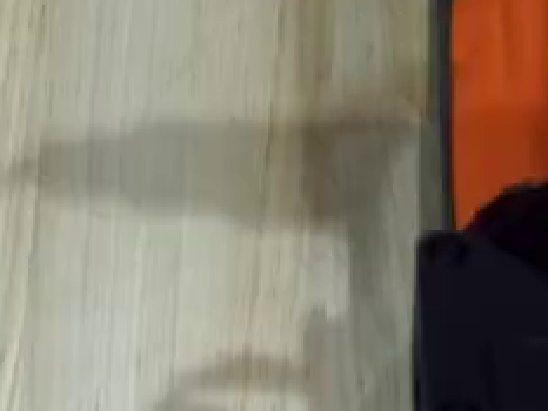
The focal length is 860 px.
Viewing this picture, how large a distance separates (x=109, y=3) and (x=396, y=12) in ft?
0.308

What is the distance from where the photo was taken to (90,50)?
28.6 centimetres

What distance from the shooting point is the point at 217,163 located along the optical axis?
0.915ft

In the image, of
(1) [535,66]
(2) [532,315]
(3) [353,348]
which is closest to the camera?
(2) [532,315]

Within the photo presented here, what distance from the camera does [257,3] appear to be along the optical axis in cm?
28.1

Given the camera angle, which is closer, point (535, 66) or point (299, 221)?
point (535, 66)

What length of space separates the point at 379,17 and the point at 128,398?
0.470 feet

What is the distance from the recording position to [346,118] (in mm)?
275

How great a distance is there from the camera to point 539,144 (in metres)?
0.199

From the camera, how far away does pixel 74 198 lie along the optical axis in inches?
11.14

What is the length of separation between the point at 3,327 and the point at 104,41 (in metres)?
0.095

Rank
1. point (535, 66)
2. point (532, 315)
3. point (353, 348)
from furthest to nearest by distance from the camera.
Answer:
point (353, 348) > point (535, 66) > point (532, 315)

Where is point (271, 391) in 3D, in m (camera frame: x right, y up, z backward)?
(0.000, -0.057, -0.273)

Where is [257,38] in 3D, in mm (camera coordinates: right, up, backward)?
(-5, 55, -280)

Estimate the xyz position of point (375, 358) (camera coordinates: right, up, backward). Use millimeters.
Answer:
(32, -47, -270)

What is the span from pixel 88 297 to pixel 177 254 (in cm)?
3.0

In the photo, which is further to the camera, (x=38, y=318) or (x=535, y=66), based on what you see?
(x=38, y=318)

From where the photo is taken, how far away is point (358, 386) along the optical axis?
0.270 meters

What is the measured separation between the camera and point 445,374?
4.65 inches

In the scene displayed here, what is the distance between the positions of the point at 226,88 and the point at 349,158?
4.6cm

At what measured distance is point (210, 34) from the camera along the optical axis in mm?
282

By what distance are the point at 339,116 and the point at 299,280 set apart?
0.177 ft

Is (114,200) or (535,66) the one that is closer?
(535,66)
